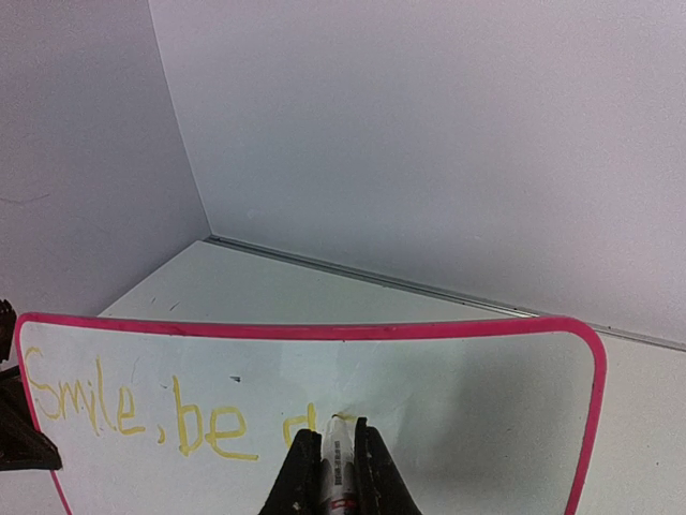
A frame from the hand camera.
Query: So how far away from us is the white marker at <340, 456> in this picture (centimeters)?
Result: 7.7 cm.
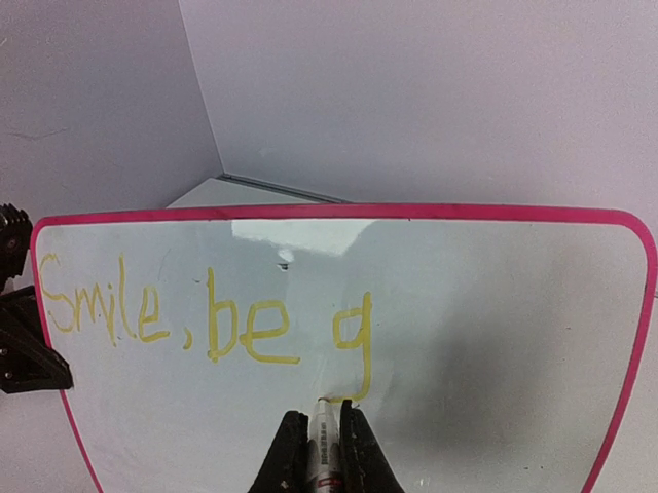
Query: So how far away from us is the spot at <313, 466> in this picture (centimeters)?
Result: 6.7 cm.
